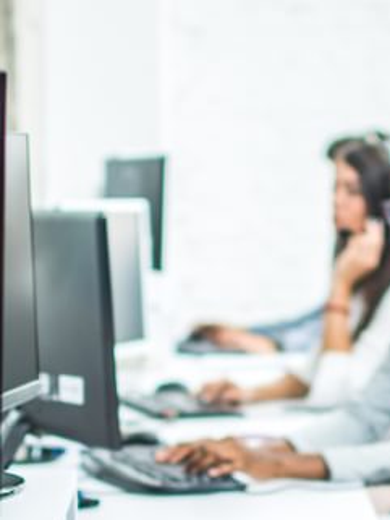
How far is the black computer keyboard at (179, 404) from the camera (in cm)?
272.3
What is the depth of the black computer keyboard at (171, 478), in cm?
194.5
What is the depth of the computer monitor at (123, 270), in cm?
263.1
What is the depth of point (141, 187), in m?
3.428
